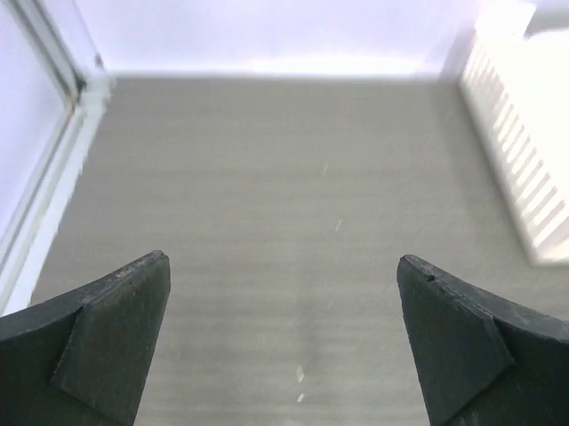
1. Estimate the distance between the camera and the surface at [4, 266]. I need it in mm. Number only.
364
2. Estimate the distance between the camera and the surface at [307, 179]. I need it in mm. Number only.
414
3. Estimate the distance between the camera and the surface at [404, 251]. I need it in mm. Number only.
364
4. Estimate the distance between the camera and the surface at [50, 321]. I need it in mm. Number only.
79
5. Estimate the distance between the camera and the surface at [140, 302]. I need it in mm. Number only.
120
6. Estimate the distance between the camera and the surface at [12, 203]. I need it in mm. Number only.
405
